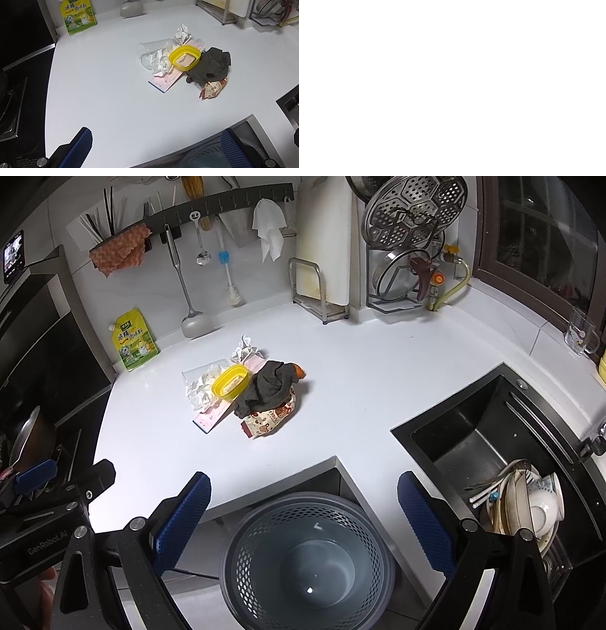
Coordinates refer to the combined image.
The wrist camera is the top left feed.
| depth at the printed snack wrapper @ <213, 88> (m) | 0.337 |
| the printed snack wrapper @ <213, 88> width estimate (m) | 0.035 |
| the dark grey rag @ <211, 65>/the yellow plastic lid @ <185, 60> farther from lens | yellow plastic lid |
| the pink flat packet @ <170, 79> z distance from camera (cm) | 38.4 |
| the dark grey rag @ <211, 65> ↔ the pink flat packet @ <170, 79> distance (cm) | 10.5 |
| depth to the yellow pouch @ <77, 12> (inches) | 20.9 |
